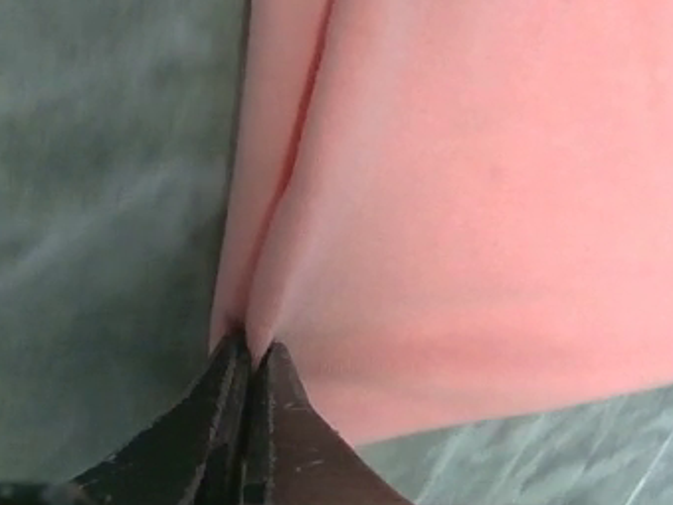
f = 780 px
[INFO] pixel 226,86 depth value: 0.132 m
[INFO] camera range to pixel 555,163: 0.184 m
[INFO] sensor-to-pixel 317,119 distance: 0.144 m
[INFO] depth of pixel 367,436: 0.190 m
